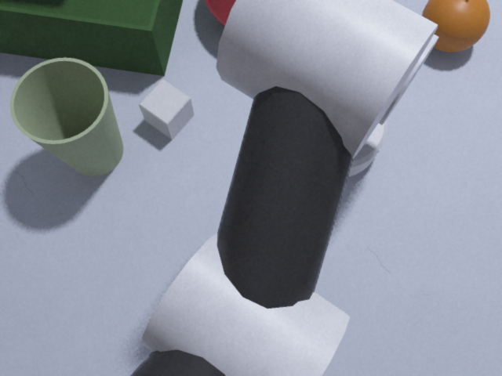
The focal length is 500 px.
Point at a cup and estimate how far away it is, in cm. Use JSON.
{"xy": [67, 112], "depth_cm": 45.5}
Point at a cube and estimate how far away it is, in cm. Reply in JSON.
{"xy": [167, 109], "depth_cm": 46.2}
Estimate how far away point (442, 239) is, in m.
0.460
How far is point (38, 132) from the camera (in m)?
0.417
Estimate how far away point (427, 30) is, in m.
0.207
